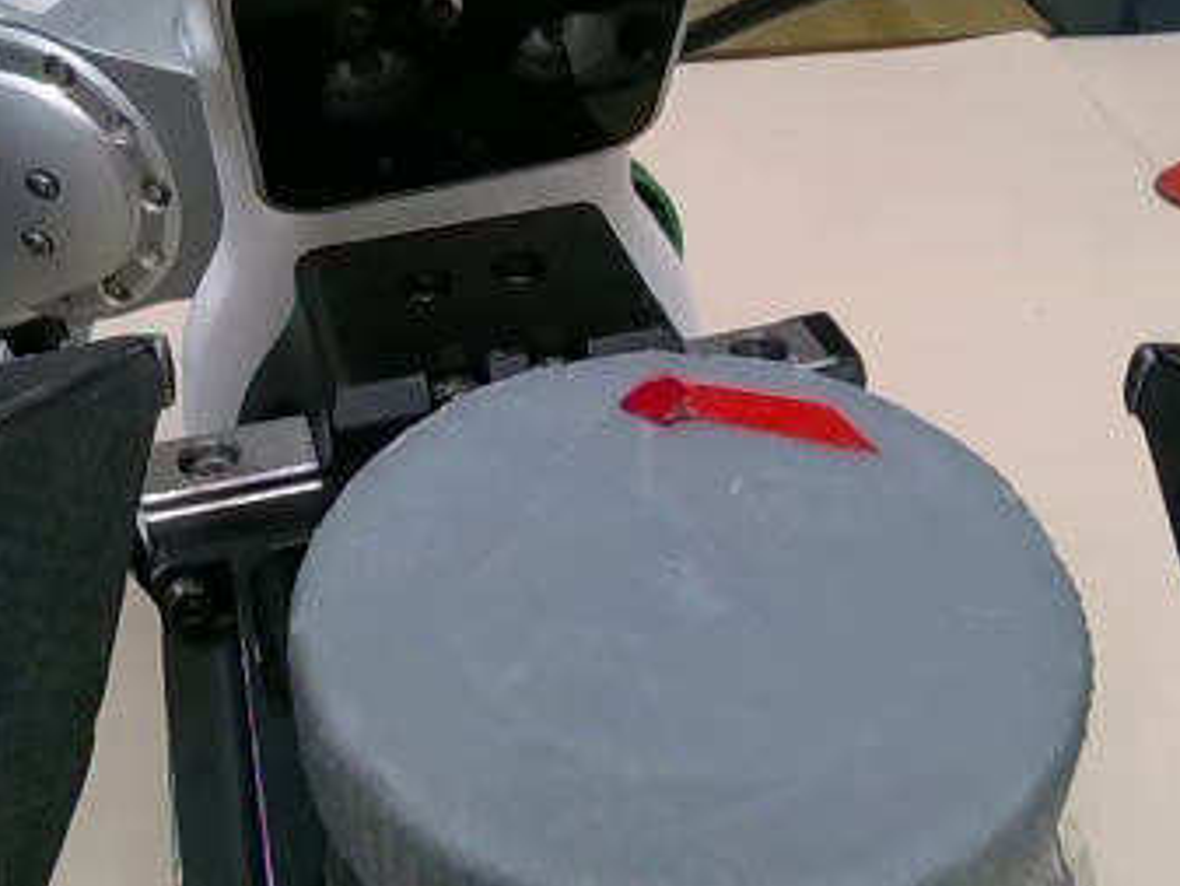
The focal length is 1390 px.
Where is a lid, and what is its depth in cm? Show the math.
Location: (695, 712)
Edge pixels: (295, 691), (1087, 691)
Size in the image = 1087 - 295 = 792 px
Physical size ≈ 4.4 cm
Depth = focal length × physical size / size in the image = 1390 × 4.4 / 792 = 7.7 cm
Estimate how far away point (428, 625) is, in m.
0.079
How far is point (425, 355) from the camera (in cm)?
14.3
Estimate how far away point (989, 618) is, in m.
0.079
